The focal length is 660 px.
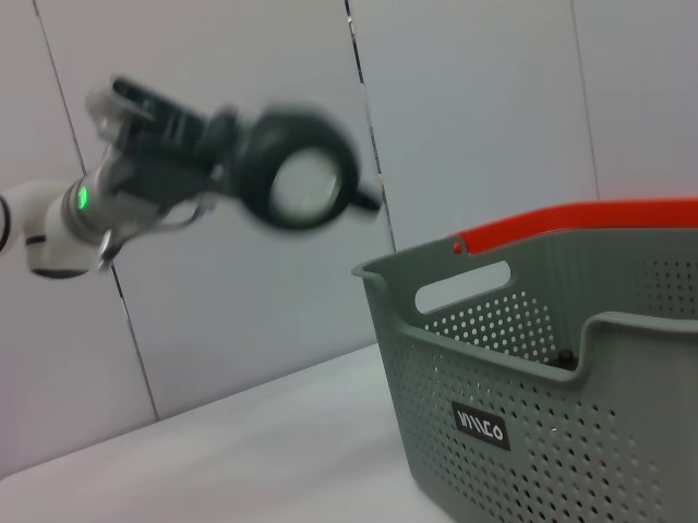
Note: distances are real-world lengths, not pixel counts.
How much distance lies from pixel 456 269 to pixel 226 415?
37.7 centimetres

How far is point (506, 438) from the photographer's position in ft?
1.346

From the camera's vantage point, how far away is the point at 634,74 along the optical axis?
1.940 feet

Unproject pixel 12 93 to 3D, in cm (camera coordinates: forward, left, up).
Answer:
(78.7, 40.6, 20.1)

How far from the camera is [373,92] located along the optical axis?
0.945 m

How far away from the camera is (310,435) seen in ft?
2.357

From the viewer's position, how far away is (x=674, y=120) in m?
0.567

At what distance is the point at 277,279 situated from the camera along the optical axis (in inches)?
36.32

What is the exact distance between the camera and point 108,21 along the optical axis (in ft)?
2.677

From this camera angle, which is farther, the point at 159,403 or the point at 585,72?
the point at 159,403

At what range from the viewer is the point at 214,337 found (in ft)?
2.947

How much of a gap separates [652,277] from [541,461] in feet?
0.907

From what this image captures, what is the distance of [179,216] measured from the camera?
2.819ft

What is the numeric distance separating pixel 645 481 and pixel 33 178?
74.5 cm

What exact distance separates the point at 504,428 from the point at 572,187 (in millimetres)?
356

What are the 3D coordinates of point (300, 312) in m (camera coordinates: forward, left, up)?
(0.939, 0.079, -0.070)

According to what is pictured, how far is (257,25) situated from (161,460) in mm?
559

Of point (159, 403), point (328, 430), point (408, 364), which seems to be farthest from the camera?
point (159, 403)

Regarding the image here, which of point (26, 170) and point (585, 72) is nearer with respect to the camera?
point (585, 72)

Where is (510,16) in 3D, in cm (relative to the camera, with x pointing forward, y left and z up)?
(70.6, -16.4, 26.1)

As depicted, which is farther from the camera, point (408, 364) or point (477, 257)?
point (477, 257)

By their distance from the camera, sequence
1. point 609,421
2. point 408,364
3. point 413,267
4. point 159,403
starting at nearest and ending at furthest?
point 609,421 < point 408,364 < point 413,267 < point 159,403

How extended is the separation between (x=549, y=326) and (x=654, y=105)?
229mm
